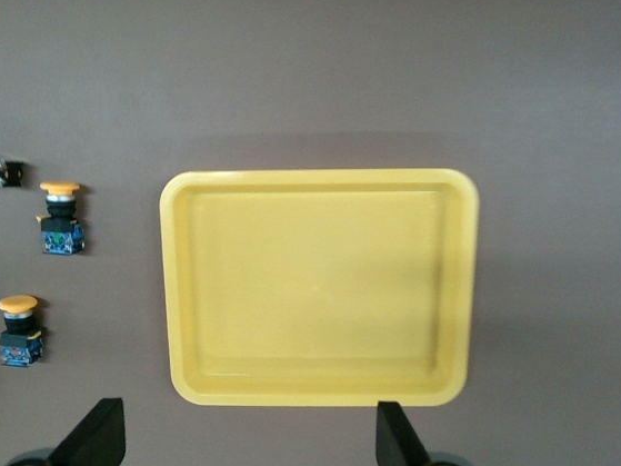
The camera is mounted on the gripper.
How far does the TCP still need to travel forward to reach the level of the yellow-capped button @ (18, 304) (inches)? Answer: ~12.7 in
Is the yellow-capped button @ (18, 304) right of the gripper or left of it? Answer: left
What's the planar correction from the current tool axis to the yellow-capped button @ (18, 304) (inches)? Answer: 11.3 in to the left, then 1.3 in down
